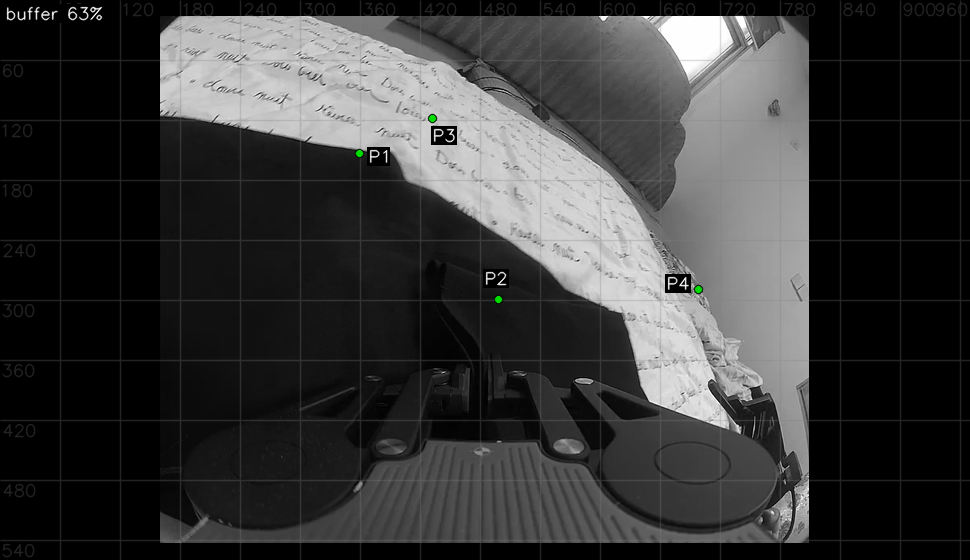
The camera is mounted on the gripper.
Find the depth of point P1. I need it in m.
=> Approximately 0.183 metres
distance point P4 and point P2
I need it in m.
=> Approximately 1.426 metres
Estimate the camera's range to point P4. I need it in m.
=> Approximately 1.175 metres
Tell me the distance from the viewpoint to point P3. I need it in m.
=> Approximately 0.307 metres
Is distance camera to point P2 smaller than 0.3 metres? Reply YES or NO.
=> YES
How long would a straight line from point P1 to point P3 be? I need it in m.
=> Approximately 0.162 metres
